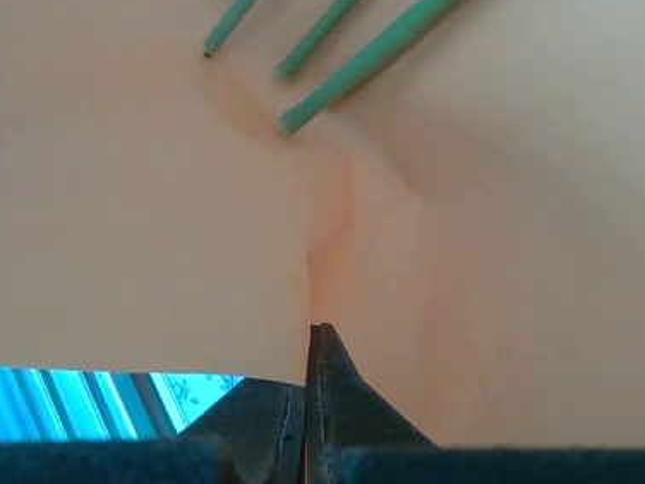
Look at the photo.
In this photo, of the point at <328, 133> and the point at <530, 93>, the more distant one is the point at <328, 133>.
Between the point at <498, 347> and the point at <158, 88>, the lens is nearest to the point at <498, 347>.
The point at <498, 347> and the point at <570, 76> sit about 3 inches from each other.
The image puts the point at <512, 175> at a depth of 7 inches.
